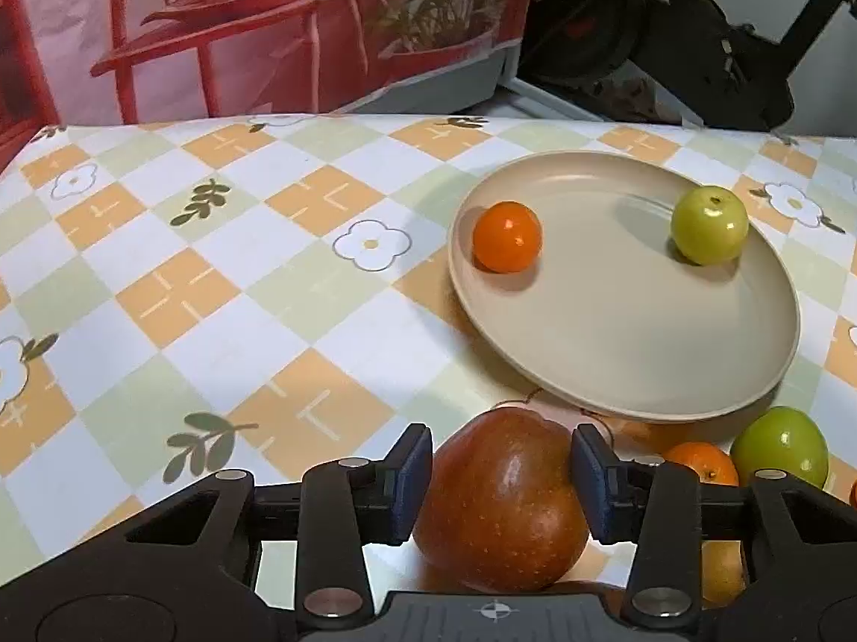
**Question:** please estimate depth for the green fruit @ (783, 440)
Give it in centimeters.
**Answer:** Around 20.5 cm

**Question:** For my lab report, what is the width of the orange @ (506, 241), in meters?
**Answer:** Around 0.036 m

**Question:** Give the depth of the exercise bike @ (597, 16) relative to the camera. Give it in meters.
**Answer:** Around 1.190 m

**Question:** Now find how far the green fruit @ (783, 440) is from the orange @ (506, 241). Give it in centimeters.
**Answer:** Around 16.3 cm

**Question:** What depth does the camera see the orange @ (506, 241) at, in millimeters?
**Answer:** Around 282 mm

